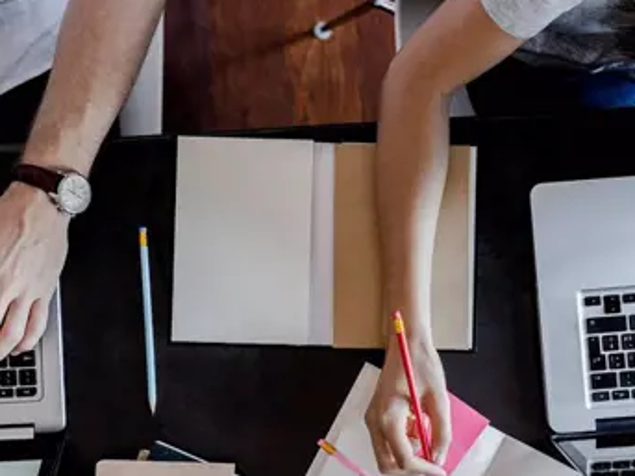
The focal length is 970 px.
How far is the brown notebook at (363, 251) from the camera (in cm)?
93.1
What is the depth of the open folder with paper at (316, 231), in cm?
93.0
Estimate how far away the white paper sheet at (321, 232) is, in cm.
93.5
